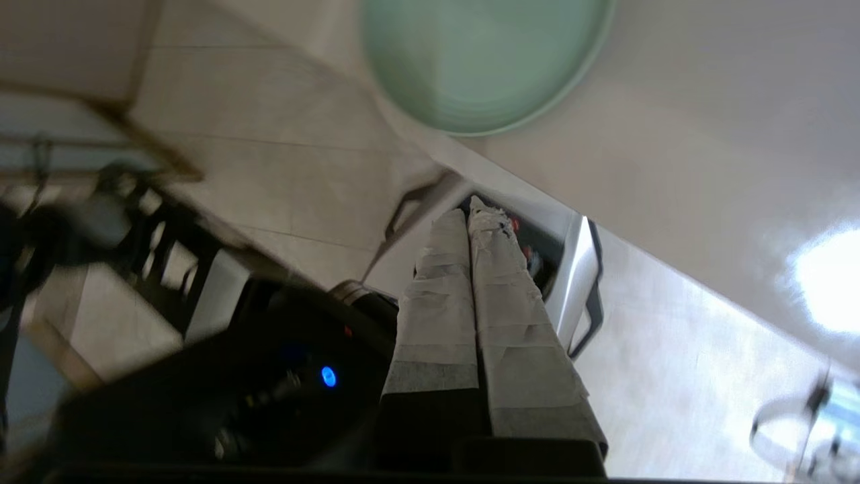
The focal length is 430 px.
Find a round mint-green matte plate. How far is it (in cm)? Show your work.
Pixel: (479, 61)
Endpoints: (371, 67), (588, 67)
Size in the image = 588 - 371 = 217 px
Physical size ≈ 17.7 cm
Depth = focal length * physical size / size in the image = 430 * 17.7 / 217 = 35.1 cm
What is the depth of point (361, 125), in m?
1.480
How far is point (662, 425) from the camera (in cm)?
121.6
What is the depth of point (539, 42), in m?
0.318
